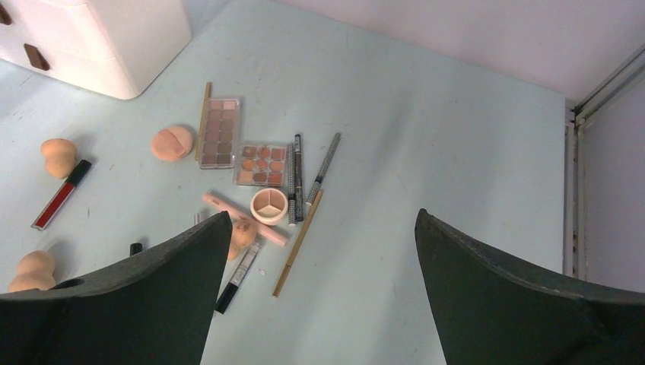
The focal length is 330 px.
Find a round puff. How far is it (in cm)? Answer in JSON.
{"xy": [171, 144], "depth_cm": 46.9}
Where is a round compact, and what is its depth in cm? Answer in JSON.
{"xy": [269, 205], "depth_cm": 43.3}
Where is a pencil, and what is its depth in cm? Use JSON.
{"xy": [319, 195], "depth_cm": 45.5}
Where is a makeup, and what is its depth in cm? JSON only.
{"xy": [81, 169], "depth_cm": 44.5}
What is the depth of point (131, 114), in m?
0.506
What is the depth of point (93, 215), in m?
0.422
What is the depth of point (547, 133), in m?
0.553
